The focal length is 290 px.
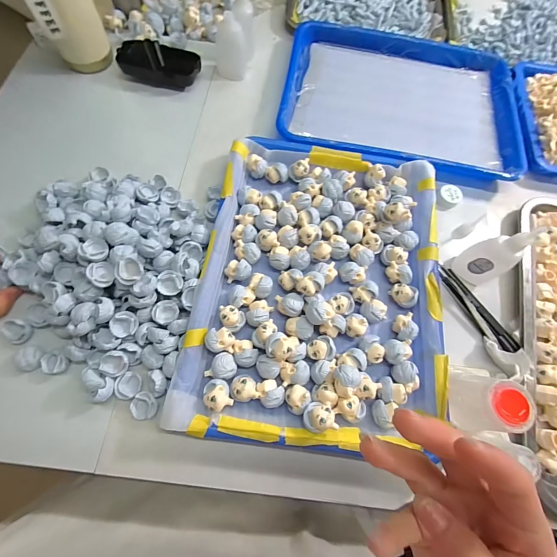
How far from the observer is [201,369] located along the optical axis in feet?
0.888

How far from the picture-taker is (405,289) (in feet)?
1.001

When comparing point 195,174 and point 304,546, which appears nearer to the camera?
point 304,546

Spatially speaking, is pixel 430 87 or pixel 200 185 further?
pixel 430 87

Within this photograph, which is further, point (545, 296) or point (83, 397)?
point (545, 296)

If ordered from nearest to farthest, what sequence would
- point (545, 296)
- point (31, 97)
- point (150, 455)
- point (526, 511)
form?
point (526, 511)
point (150, 455)
point (545, 296)
point (31, 97)

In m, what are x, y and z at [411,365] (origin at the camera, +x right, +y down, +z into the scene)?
(0.130, 0.085, 0.280)

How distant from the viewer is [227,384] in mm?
266

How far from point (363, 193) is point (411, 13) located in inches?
15.74

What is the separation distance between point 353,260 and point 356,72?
12.46 inches

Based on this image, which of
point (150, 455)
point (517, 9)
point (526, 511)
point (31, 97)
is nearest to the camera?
point (526, 511)

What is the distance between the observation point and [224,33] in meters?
0.380

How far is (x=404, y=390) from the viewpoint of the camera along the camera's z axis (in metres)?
0.270

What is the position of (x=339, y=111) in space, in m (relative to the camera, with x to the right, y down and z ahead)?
(0.088, -0.238, 0.408)

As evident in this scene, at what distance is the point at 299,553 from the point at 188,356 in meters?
0.203

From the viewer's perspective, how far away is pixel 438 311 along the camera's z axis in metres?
0.294

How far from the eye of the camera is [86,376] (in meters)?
0.248

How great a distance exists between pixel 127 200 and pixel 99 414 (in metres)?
0.215

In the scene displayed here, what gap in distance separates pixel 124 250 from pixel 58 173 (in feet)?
1.048

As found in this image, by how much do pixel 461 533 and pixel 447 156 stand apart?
16.46 inches

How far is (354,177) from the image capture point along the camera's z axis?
367mm

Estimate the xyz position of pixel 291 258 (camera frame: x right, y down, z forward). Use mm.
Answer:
(15, -22, 312)

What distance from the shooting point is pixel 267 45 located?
0.462 meters
